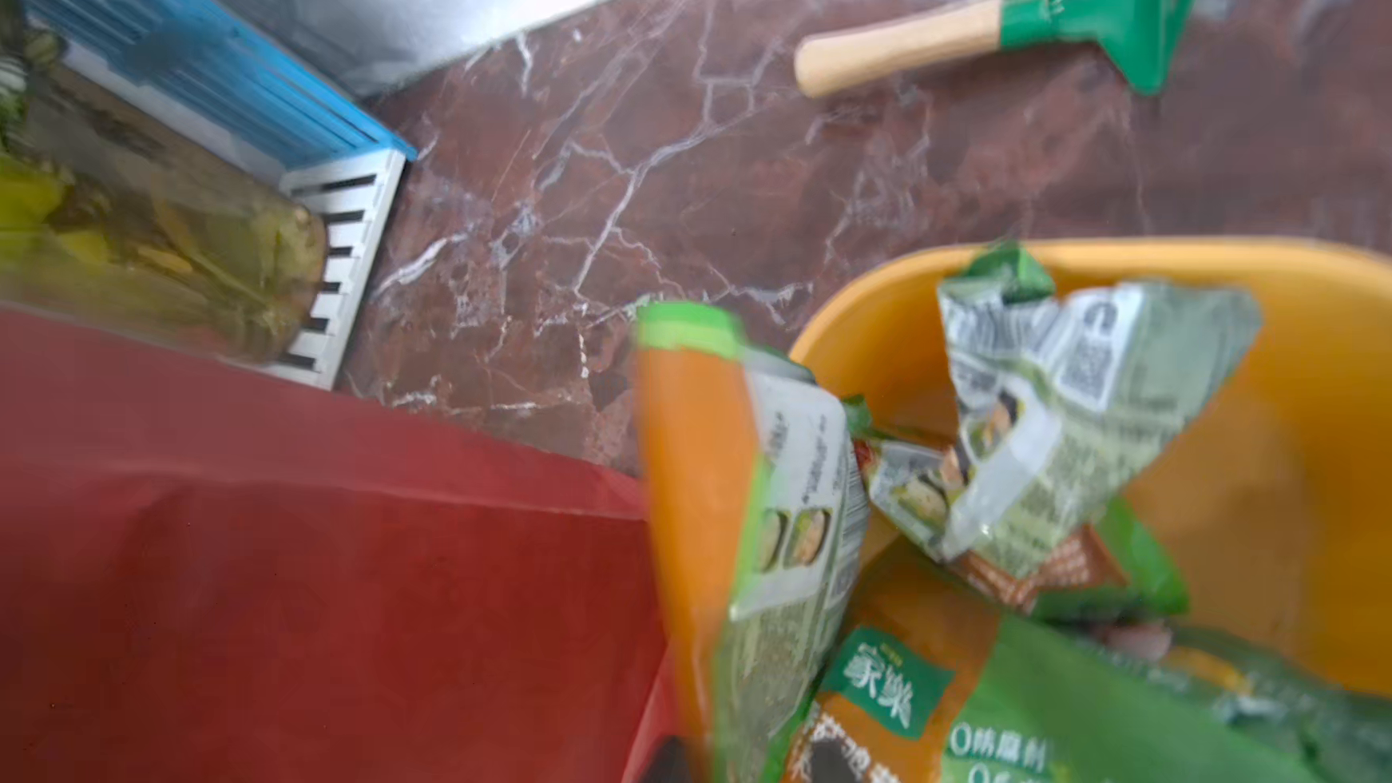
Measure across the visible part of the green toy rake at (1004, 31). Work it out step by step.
Real size ≈ 15.7 cm
Edge pixels: (827, 33), (1181, 30)
Size in the image = √((1181 − 827)² + (33 − 30)²) = 354 px
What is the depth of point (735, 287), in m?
0.277
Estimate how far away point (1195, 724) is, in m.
0.107
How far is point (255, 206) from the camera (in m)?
0.439
